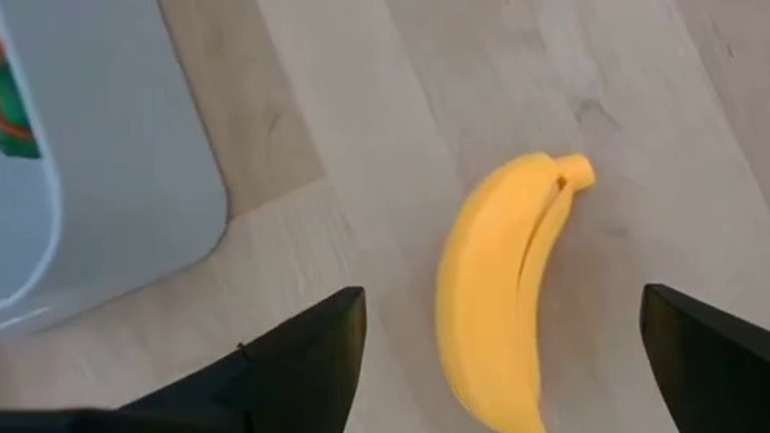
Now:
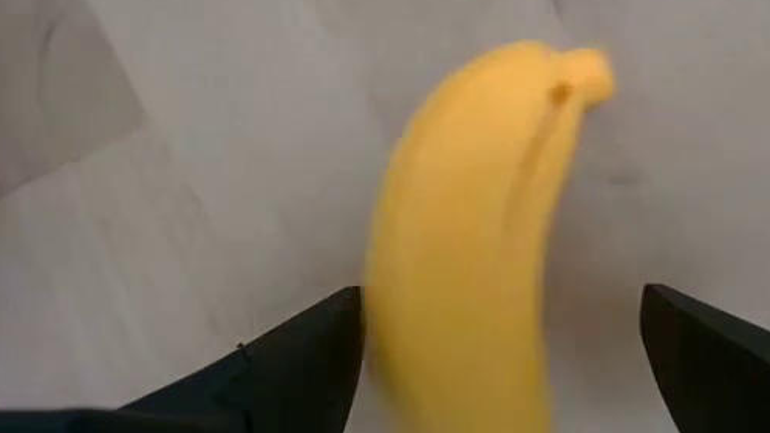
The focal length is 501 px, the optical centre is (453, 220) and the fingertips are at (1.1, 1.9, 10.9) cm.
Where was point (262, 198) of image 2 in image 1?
[386, 227]
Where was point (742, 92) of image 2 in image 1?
[699, 183]
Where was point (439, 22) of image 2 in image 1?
[503, 122]
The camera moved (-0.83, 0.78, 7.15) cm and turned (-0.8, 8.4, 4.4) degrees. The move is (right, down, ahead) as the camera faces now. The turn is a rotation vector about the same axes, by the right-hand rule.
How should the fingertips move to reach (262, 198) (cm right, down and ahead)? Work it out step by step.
In image 1: (386, 227)
Lens distortion: small
Corrected for the turn = (386, 227) rotated by (0.8, -8.4, -4.4) degrees = (310, 228)
Disparity in x = 310 - 262 = 48 px
Pixels from centre = 310 - 453 = -143 px
Depth = (focal length * move right - pixels from centre * move ahead) / disparity = (501 * (-0.83) - (-143) * 7.15) / 48 = (-415.83 - (-1022.45)) / 48 = 606.62 / 48 = 12.6 cm
Right of the camera = (x - centre x) * depth / focal length = (262 - 453) * 12.6 / 501 = -4.8 cm
Down from the camera = (y - centre y) * depth / focal length = (198 - 220) * 12.6 / 501 = -0.6 cm
From the fingertips = (right, down, depth) - fingertips = (-4.8, -0.6, 12.6) - (1.1, 1.9, 10.9) = (-5.9, -2.5, 1.7) cm
If I closed now, would that point be between the fingertips? no
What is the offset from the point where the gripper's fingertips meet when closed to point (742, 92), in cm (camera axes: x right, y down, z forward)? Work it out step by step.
In image 1: (699, 183)
Lens distortion: small
Corrected for the turn = (699, 183) rotated by (0.8, -8.4, -4.4) degrees = (610, 163)
Disparity in x = 610 - 742 = -132 px
Pixels from centre = 610 - 453 = 157 px
Depth = (focal length * move right - pixels from centre * move ahead) / disparity = (501 * (-0.83) - 157 * 7.15) / (-132) = (-415.83 - 1122.55) / (-132) = -1538.38 / (-132) = 11.7 cm
Right of the camera = (x - centre x) * depth / focal length = (742 - 453) * 11.7 / 501 = 6.7 cm
Down from the camera = (y - centre y) * depth / focal length = (92 - 220) * 11.7 / 501 = -3.0 cm
From the fingertips = (right, down, depth) - fingertips = (6.7, -3.0, 11.7) - (1.1, 1.9, 10.9) = (5.6, -4.9, 0.8) cm
If I closed now, would that point be between the fingertips? no
